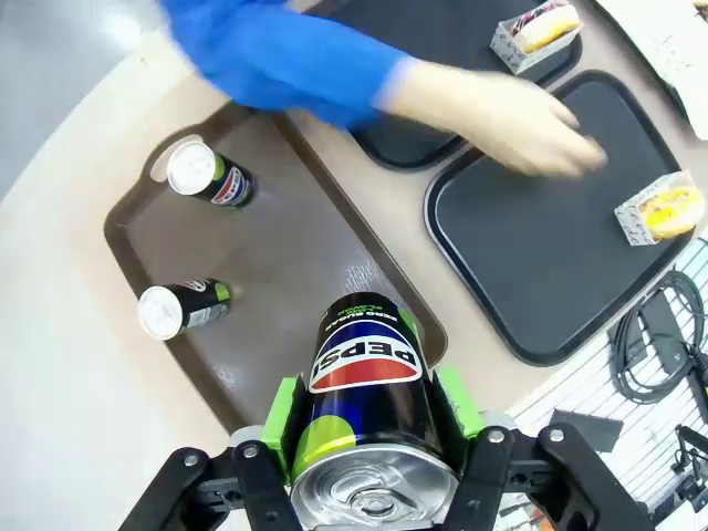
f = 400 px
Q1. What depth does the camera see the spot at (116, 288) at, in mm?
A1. I'd estimate 488 mm.

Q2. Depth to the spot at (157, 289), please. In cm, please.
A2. That's 35.2 cm.

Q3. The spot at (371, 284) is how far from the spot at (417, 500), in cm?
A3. approx 34.6 cm

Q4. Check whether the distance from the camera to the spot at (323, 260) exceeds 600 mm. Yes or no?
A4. No

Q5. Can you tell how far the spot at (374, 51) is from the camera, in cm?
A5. Estimated at 28.6 cm.

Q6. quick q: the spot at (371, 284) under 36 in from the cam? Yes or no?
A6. Yes

